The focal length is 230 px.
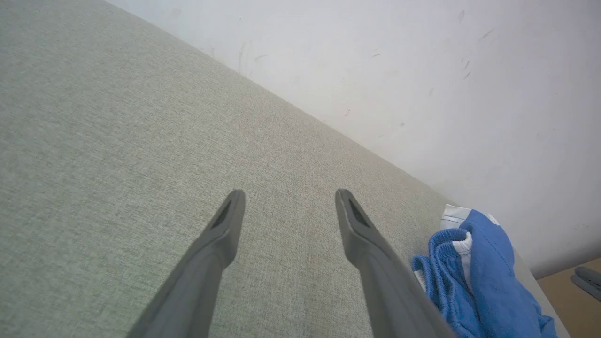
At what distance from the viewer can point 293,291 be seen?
16.1 centimetres

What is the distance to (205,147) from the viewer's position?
206 mm

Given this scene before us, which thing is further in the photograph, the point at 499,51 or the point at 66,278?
the point at 499,51

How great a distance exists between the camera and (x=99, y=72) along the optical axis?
20.7cm

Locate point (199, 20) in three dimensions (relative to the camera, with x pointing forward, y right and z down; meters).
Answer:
(0.451, -0.199, -0.284)

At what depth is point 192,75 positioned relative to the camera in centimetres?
28.3

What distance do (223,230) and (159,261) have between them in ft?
0.277

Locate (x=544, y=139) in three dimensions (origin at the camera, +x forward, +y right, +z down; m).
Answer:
(0.524, 0.591, -0.054)

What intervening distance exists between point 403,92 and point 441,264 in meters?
0.384

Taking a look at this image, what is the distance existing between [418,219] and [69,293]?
0.350m

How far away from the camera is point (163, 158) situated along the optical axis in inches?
6.95

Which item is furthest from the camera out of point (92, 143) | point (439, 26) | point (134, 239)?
point (439, 26)

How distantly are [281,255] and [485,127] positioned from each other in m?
0.591

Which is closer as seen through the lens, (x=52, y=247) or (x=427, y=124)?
(x=52, y=247)

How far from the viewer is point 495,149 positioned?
55.8 centimetres

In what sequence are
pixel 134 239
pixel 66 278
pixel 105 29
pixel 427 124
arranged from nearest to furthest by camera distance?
pixel 66 278
pixel 134 239
pixel 105 29
pixel 427 124

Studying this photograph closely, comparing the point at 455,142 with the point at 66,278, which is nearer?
the point at 66,278

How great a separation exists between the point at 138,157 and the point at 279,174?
0.117m

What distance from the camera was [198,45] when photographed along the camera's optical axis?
48.1 centimetres

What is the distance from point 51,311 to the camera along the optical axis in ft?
0.317

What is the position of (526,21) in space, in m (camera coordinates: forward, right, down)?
(0.390, 0.413, -0.256)

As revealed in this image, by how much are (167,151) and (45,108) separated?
89 mm

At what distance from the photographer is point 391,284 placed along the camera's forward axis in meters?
0.060
